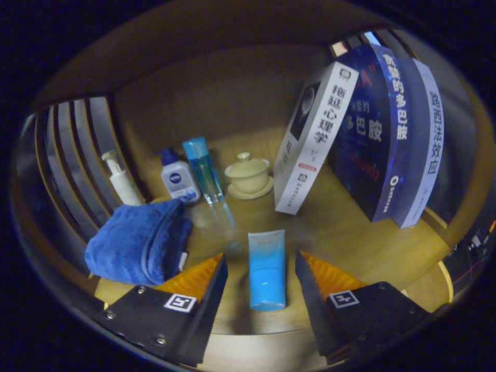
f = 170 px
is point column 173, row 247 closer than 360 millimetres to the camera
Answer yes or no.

yes

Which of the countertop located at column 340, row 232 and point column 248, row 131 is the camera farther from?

point column 248, row 131

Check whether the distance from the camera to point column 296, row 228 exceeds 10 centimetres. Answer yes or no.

yes

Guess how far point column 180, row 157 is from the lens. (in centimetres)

34.7 centimetres

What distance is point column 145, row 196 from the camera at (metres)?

0.386 metres

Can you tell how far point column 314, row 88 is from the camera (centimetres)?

19.1 centimetres

